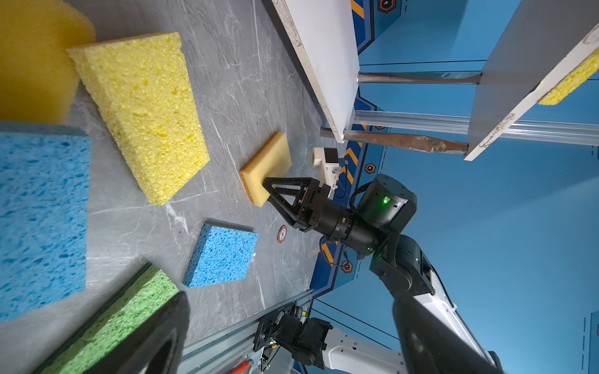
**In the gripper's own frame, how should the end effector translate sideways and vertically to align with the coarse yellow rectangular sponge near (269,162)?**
left by 1.3 inches, down by 1.7 inches

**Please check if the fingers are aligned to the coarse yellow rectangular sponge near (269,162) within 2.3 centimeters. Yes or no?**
no

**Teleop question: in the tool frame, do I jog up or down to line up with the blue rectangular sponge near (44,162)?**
up

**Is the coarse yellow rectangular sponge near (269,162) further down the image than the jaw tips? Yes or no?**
no

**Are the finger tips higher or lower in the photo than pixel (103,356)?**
higher

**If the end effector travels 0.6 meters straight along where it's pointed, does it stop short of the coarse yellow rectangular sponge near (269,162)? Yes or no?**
no

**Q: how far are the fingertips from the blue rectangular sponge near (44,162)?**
5.7 inches

